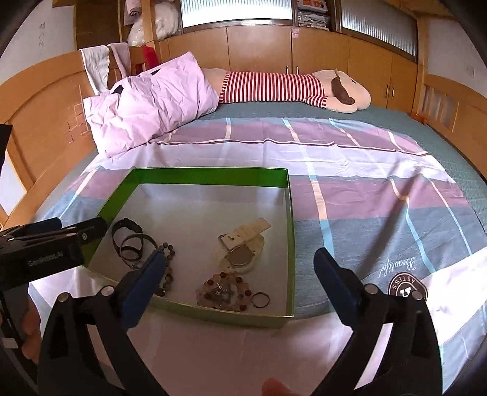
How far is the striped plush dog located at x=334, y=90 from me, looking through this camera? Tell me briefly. 29.1in.
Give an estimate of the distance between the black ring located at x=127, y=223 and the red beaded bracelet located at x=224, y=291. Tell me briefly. Close to 7.8in.
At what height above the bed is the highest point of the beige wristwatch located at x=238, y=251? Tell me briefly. It reaches 2.3in.
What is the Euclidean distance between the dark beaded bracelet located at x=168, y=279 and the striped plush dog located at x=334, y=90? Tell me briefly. Around 39.5in, point to point.
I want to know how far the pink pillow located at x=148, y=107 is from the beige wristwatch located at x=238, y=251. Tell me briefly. Straight line: 23.0in.
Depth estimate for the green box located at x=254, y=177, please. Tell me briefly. About 11.5in.
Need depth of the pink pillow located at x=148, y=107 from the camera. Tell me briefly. The depth is 21.3in.
